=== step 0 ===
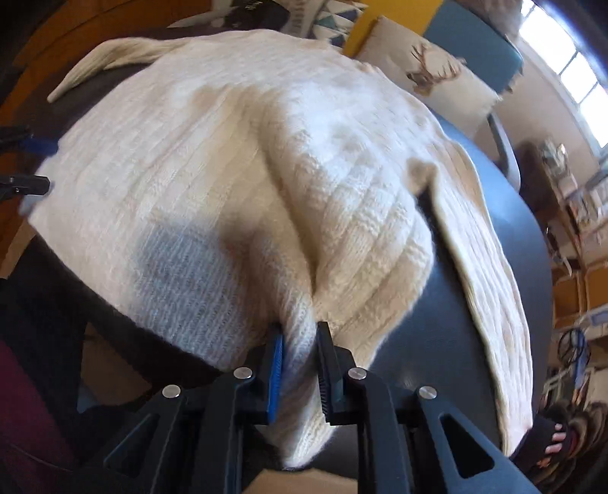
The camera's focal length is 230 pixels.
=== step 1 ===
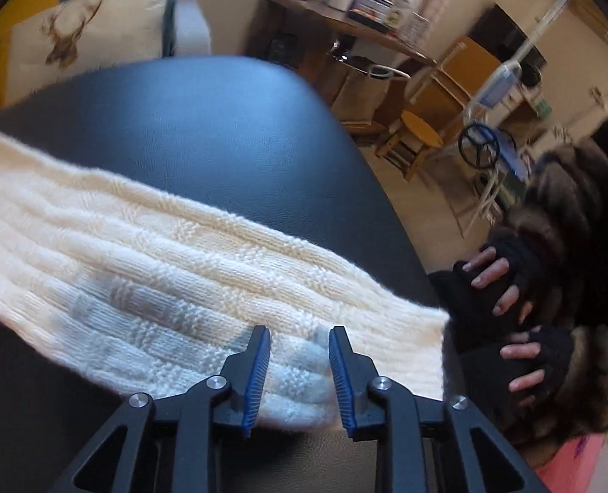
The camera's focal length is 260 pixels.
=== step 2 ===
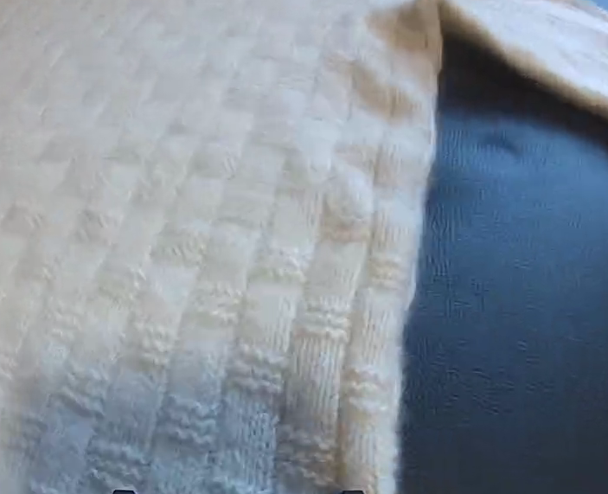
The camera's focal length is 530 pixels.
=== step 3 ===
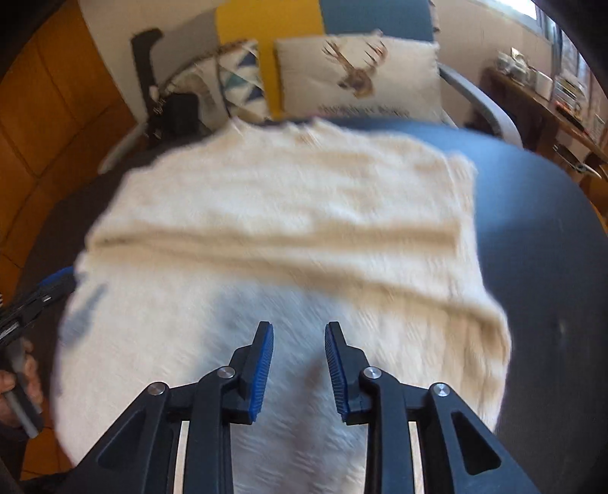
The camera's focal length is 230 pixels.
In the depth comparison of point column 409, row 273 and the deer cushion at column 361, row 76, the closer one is point column 409, row 273.
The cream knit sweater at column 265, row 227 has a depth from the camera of 17.4 centimeters.
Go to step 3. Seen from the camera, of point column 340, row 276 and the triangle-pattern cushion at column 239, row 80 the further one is the triangle-pattern cushion at column 239, row 80.
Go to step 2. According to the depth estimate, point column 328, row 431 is 11.7 centimeters from the camera.
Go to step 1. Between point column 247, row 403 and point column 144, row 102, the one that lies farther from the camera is point column 144, row 102.
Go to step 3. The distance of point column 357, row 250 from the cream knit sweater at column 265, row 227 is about 7.0 centimeters.
